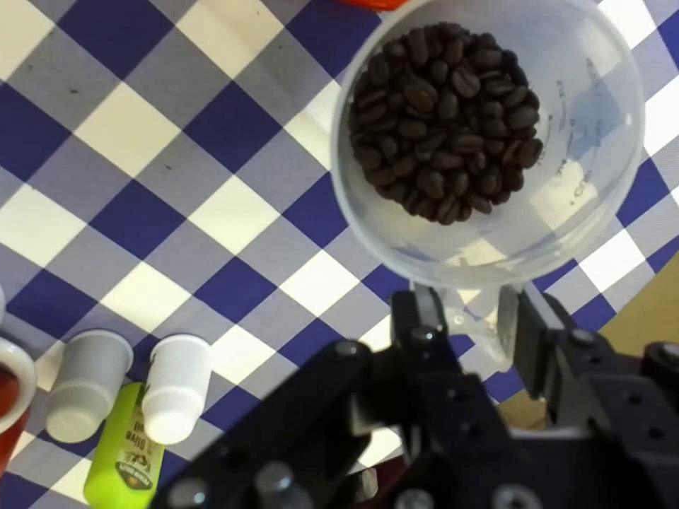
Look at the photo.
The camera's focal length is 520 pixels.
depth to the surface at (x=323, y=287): 15 in
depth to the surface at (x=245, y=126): 13 in
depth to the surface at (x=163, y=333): 15 in
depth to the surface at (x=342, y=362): 5 in
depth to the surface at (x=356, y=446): 5 in
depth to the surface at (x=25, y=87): 12 in
